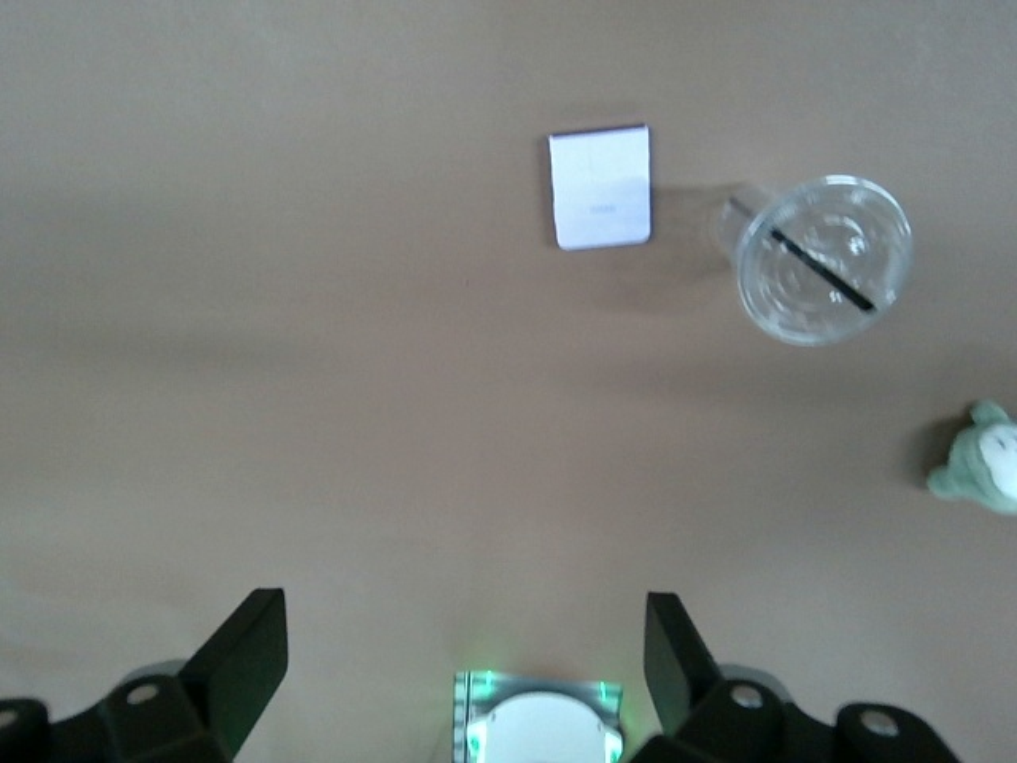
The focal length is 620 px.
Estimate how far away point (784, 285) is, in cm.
37.3
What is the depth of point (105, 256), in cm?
52.9
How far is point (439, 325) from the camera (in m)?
0.54
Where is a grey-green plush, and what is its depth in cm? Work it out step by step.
Location: (981, 461)
Edge pixels: (971, 409), (971, 501)
Apparent size = 501 - 409 = 92 px
True size: about 8.2 cm
Depth = focal length * true size / apparent size = 620 * 8.2 / 92 = 55.3 cm
